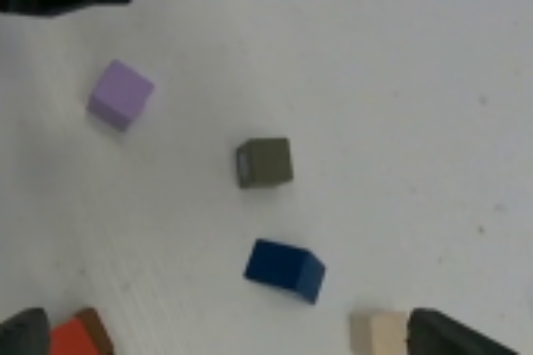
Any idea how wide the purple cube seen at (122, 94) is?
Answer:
roughly 0.032 m
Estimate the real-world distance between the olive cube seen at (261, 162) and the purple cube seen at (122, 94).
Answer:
0.100 m or so.
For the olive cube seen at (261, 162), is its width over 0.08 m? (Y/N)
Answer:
N
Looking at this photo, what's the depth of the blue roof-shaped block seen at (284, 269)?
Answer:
Its depth is about 0.407 m.
